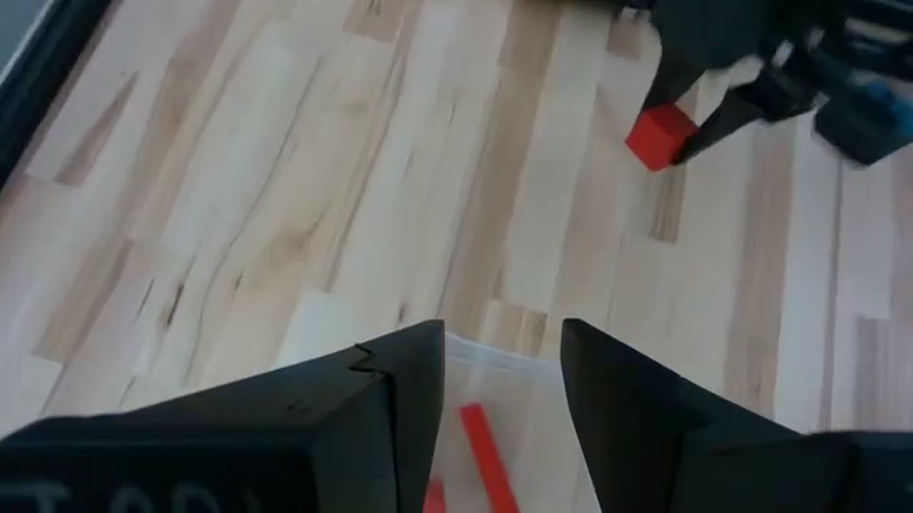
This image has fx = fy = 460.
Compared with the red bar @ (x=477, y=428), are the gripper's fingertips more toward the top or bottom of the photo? top
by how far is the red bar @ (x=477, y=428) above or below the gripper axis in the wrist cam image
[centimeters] 15.7 cm down
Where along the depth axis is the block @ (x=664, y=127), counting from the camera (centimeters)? 30.1 cm
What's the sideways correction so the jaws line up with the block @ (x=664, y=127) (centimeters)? 12.2 cm to the right
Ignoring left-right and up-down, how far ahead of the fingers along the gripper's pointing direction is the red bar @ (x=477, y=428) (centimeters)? 15.8 cm
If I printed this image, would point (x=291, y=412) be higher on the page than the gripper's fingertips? no
